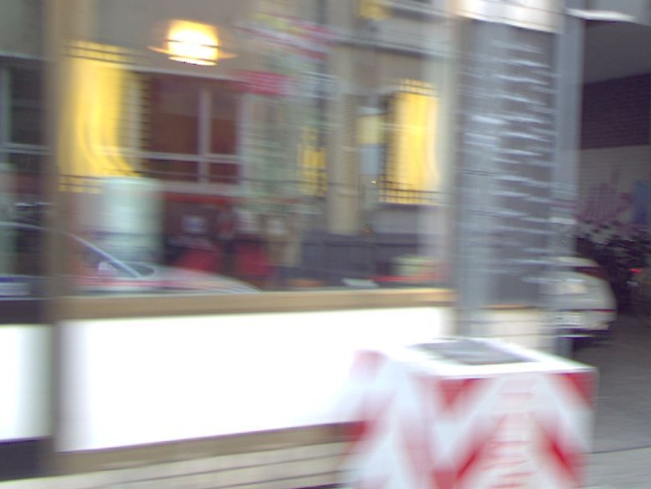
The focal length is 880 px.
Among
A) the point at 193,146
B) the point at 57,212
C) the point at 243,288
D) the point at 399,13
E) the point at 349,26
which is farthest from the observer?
the point at 193,146

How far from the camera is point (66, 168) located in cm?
399

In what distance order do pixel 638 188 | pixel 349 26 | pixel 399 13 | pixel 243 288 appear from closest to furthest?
pixel 243 288, pixel 399 13, pixel 349 26, pixel 638 188

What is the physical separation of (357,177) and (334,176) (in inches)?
7.8

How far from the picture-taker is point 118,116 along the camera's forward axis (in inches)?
179

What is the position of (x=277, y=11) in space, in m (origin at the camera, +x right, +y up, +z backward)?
(-0.25, 1.18, -4.71)

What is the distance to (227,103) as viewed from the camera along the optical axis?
25.5 feet

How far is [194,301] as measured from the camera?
428cm

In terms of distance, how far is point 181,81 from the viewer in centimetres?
885

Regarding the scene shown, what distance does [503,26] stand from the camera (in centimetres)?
499

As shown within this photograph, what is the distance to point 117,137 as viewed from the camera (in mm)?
4524

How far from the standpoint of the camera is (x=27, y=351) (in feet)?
13.0

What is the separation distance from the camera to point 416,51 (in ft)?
16.9

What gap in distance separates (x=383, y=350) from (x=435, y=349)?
0.32m

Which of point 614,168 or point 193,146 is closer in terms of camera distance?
point 193,146

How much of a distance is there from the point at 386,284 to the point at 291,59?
1.25 metres

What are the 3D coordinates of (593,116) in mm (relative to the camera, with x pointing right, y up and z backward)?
(5107, 2343, -16406)

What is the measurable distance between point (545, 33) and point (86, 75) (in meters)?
2.52

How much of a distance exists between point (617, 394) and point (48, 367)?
179 inches

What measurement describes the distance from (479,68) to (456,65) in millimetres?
731

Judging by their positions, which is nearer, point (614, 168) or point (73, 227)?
point (73, 227)

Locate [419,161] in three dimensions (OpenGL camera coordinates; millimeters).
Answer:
(572, 480, -5292)

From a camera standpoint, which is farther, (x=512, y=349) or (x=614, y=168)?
(x=614, y=168)
